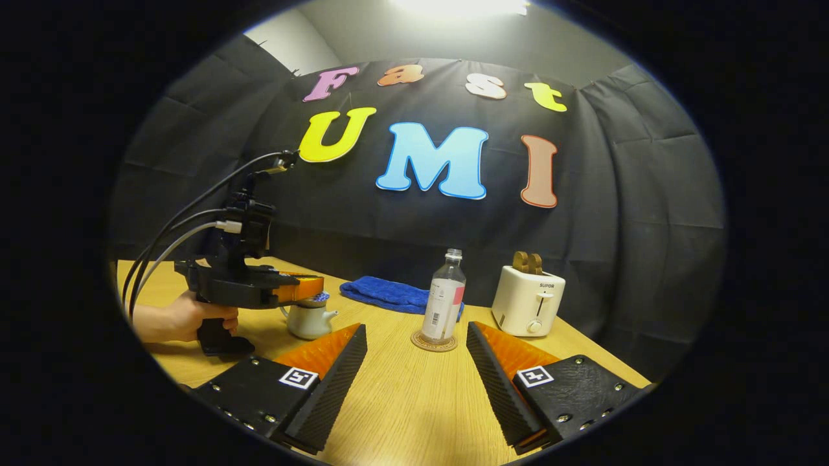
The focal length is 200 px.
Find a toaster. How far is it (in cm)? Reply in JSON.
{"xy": [528, 295], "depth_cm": 35.6}
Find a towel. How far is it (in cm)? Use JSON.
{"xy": [396, 296], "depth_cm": 50.2}
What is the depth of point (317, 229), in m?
0.673
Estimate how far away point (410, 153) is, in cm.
64.1
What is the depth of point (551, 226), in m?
0.583
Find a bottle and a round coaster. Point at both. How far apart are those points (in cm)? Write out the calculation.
Bottle: at (447, 287), depth ≈ 31.2 cm
Round coaster: at (421, 343), depth ≈ 31.5 cm
Gap in the image plane ≈ 12.9 cm
Depth gap = 31.5 - 31.2 = 0.3 cm
Straight-line distance = sqrt(gap in the image plane^2 + depth gap^2) = sqrt(12.9^2 + 0.3^2) = 12.9 cm
